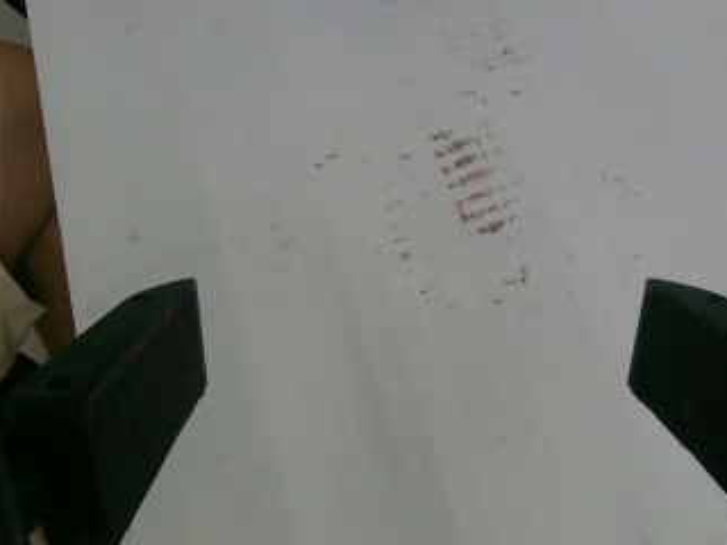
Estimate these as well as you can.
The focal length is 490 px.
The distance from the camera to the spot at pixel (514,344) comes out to 10.7 inches.
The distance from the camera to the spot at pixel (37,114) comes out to 16.5 inches.
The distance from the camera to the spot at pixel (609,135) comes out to 12.2 inches.
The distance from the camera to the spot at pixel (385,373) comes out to 10.5 inches.
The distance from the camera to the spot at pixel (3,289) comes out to 17.0 inches.
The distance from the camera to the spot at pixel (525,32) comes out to 13.0 inches.
